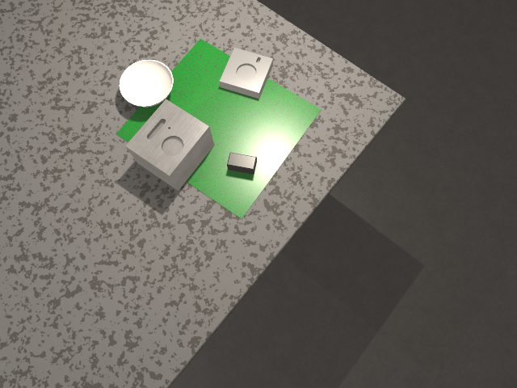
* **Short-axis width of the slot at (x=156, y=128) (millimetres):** 11 mm
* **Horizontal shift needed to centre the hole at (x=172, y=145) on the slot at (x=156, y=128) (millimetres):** 44 mm
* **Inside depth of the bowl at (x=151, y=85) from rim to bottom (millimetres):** 33 mm
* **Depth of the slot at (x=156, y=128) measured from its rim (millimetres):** 9 mm
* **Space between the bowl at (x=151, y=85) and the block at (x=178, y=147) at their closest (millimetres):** 26 mm
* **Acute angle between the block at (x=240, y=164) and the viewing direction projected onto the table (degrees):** 77°
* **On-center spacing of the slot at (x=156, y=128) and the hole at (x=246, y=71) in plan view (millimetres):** 214 mm
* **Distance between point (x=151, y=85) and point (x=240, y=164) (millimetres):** 255 mm
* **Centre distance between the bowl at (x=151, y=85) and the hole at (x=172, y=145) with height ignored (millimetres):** 164 mm
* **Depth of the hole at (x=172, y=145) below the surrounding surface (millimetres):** 7 mm
